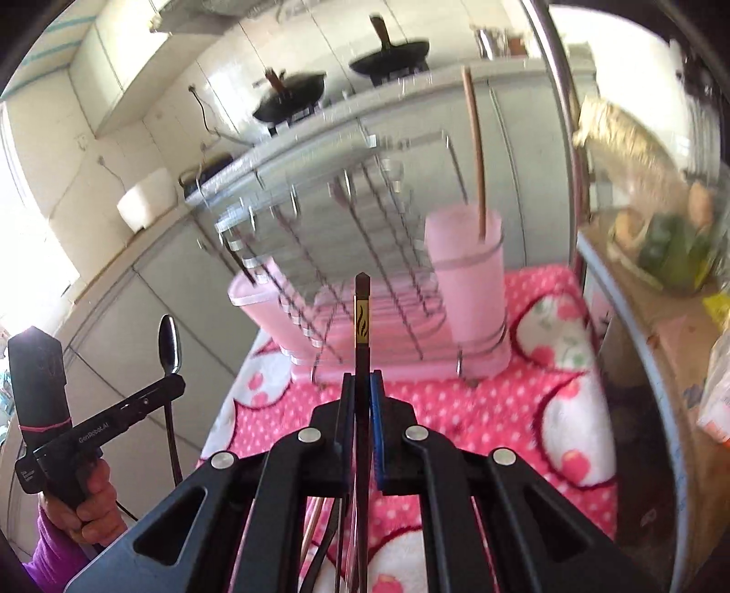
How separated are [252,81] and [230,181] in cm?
71.1

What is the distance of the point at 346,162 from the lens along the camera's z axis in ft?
0.493

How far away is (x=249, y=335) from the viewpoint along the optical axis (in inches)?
47.10

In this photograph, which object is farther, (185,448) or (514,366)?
(185,448)

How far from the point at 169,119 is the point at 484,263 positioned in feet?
6.257

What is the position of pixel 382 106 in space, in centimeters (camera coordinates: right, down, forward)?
(5.0, -55.7, 62.0)

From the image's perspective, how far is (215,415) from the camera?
3.028 ft

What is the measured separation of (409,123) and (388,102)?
8.7 centimetres

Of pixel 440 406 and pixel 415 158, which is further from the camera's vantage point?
pixel 415 158

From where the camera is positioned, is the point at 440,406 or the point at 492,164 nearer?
the point at 440,406

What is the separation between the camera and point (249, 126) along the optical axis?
1154 mm

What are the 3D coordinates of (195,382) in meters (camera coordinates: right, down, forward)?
(-0.617, 0.263, 0.871)

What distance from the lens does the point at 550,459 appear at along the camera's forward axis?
178mm

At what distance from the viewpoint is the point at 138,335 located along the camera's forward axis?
0.690 m

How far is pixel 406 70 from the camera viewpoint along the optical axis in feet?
2.359

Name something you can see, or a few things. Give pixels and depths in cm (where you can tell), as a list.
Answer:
- brown chopstick [477,151]: 16.7 cm
- pink dish rack [337,255]
- dark chopstick [362,319]: 12.0 cm
- pink utensil cup [470,292]: 20.1 cm

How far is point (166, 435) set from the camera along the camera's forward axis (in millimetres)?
698

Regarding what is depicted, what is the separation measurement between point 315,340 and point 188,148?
5.478ft
